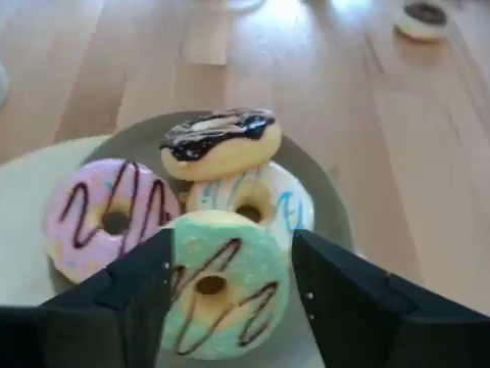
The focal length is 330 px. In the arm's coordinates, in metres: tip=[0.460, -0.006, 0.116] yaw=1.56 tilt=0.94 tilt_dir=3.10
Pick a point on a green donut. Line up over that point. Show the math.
Green donut: pixel (231, 275)
Spot straight below the gripper: (211, 302)
Gap right in the picture ≈ 0.009 m
Gap up in the picture ≈ 0.009 m
Picture right, in the arm's axes = (cos(yaw), sin(yaw)) = (cos(1.56), sin(1.56)) = (0.011, 1.000)
Picture up, in the arm's axes = (-sin(yaw), cos(yaw)) = (-1.000, 0.011)
Move = gap right × picture right + gap up × picture up = 0.009 × (0.011, 1.000) + 0.009 × (-1.000, 0.011) = (-0.009, 0.009) m
Goal = tip + move = (0.460, -0.006) + (-0.009, 0.009) = (0.451, 0.003) m
Distance to move = √((-0.009)² + 0.009²) = 0.013 m
Lined up before the move (within 0.02 m)? 0.013 < 0.02, so yes
